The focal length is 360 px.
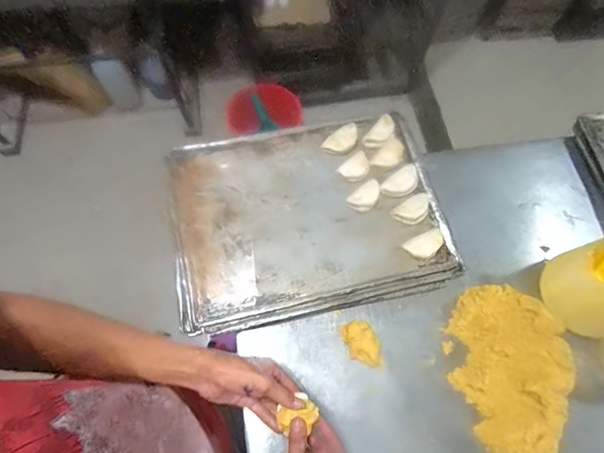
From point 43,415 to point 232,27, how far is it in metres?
1.711

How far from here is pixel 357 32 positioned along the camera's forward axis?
161.1 cm

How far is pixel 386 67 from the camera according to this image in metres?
1.724

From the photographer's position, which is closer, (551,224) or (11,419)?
(11,419)

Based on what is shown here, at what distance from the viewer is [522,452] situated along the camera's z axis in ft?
1.725

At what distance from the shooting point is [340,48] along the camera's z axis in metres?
1.661

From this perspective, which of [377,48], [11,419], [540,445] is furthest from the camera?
[377,48]

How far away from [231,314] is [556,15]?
7.096 feet

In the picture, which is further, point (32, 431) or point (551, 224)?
point (551, 224)

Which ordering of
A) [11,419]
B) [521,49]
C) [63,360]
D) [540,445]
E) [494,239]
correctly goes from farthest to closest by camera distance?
[521,49], [494,239], [540,445], [63,360], [11,419]

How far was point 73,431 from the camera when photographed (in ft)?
0.858

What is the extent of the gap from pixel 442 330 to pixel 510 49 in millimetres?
1849

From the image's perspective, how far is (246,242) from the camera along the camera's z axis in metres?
0.629

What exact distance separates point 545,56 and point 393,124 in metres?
1.619

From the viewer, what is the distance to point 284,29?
1.538 metres

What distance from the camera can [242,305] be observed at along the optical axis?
0.585 meters

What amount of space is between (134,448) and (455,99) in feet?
6.946

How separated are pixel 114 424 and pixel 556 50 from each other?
2.269 meters

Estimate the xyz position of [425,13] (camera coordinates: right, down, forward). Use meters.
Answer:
(0.527, -0.910, 1.561)

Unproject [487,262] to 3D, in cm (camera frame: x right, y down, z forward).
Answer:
(34.1, 6.7, 67.2)

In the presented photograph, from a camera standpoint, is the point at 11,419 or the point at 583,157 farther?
the point at 583,157

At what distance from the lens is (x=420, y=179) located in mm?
673

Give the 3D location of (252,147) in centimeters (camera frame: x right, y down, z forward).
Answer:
(-9.3, -14.8, 68.5)
